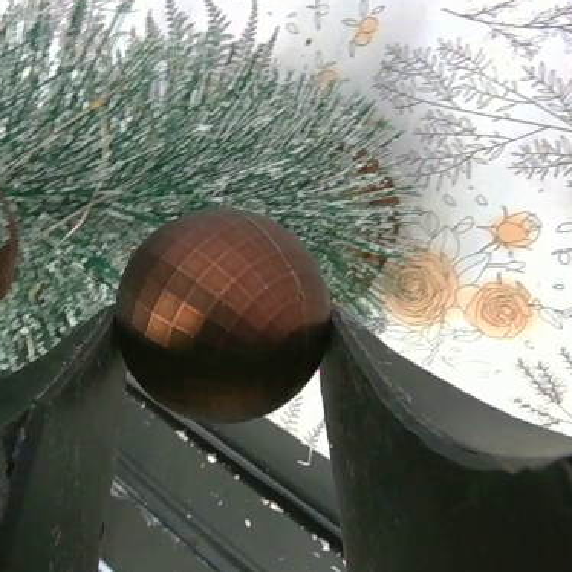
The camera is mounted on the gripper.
In a horizontally flipped copy of this photo, which side would the tree be on compared with the brown faceted bauble, right or left?
right
If the photo were cut vertically halfway between the brown faceted bauble and the tree, would the brown faceted bauble be on the right or left piece?
right
Would the tree need a longer hook than the brown faceted bauble to pull it in to the camera?
yes
